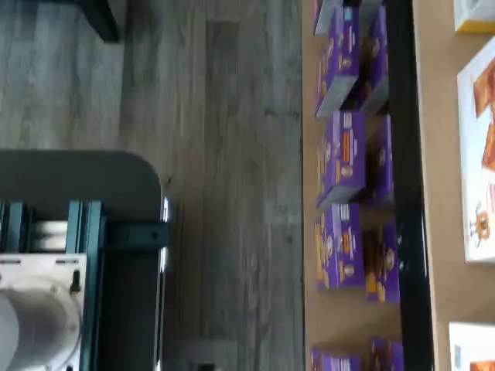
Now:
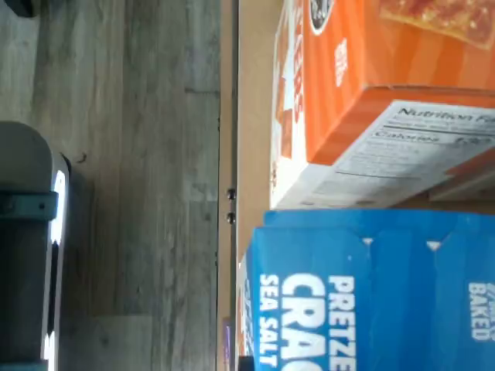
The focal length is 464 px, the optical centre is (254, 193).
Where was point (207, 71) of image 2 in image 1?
[287, 94]
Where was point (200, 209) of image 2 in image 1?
[282, 233]
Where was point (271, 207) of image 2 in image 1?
[470, 259]
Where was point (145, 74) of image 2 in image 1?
[226, 98]
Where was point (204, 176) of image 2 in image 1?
[286, 199]
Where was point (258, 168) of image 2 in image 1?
[451, 218]
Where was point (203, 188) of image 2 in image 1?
[284, 210]
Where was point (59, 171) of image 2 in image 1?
[165, 200]
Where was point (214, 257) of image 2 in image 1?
[299, 283]
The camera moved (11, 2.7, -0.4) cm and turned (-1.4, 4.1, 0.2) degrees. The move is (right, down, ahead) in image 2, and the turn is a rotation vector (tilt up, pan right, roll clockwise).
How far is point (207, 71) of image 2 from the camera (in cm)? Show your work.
Same point in image 1: (287, 94)
Lens distortion: small
Without the rotation = (287, 94) rotated by (1.4, -4.1, -0.2) degrees = (253, 82)
Disparity in x = 253 − 207 = 46 px
Pixels from centre = 253 − 254 = -1 px
Depth = (focal length × move right − pixels from centre × move ahead) / disparity = (464 × 11 − (-1) × (-0.4)) / 46 = (5104 − 0.4) / 46 = 5103.6 / 46 = 110.9 cm
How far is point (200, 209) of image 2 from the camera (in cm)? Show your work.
Same point in image 1: (282, 233)
Lens distortion: small
Without the rotation = (282, 233) rotated by (1.4, -4.1, -0.2) degrees = (249, 221)
Disparity in x = 249 − 200 = 49 px
Pixels from centre = 249 − 254 = -5 px
Depth = (focal length × move right − pixels from centre × move ahead) / disparity = (464 × 11 − (-5) × (-0.4)) / 49 = (5104 − 2) / 49 = 5102 / 49 = 104.1 cm
